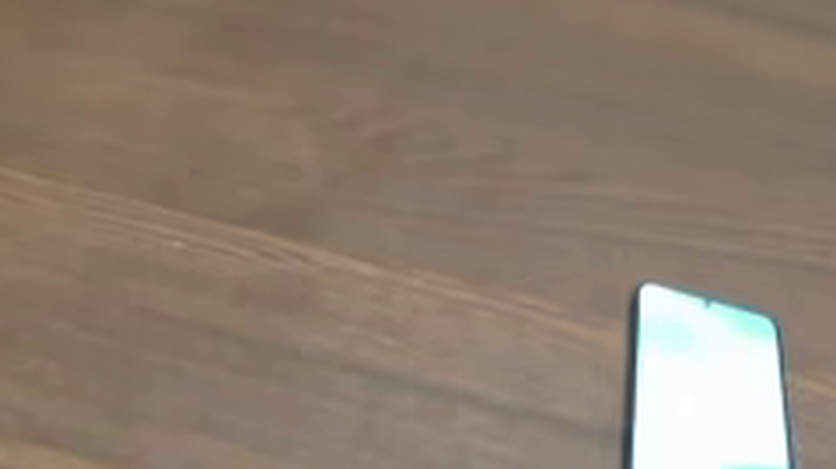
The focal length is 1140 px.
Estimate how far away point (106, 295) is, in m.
0.554
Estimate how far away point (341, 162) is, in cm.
66.1
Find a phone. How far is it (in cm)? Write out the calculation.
Position in the image: (708, 407)
Edge pixels: (631, 430), (788, 436)
Size in the image = sqrt((788 - 631)^2 + (436 - 430)^2) = 157 px
Physical size: about 7.7 cm
Distance from the camera = focal length * physical size / size in the image = 1140 * 7.7 / 157 = 55.9 cm
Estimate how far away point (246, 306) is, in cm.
56.2
